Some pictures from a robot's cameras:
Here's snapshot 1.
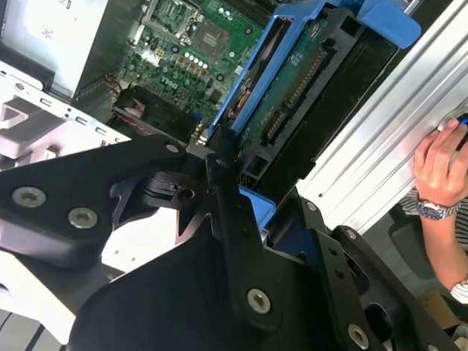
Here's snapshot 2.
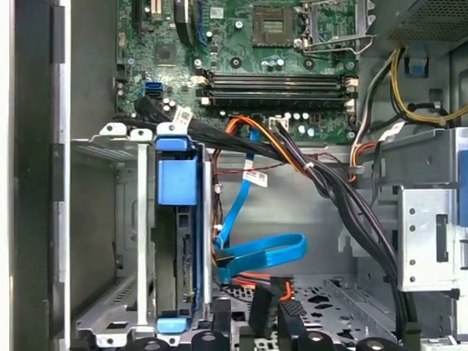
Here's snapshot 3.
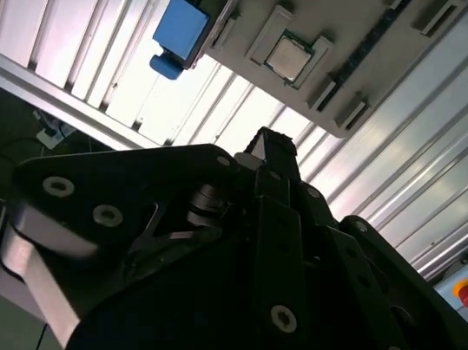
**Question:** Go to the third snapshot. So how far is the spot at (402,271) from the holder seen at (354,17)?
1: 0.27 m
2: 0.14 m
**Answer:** 1

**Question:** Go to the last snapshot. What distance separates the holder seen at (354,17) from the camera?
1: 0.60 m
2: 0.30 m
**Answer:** 2

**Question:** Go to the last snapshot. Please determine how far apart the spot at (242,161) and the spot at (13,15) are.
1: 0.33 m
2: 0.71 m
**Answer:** 1

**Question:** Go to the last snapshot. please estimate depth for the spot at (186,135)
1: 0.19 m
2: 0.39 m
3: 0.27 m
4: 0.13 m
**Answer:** 2

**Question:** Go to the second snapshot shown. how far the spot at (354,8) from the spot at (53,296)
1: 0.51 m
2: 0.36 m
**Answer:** 2

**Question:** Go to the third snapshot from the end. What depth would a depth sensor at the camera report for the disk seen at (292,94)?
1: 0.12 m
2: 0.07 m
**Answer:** 1

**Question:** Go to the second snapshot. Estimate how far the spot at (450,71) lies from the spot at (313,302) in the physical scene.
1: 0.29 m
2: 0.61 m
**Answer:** 1

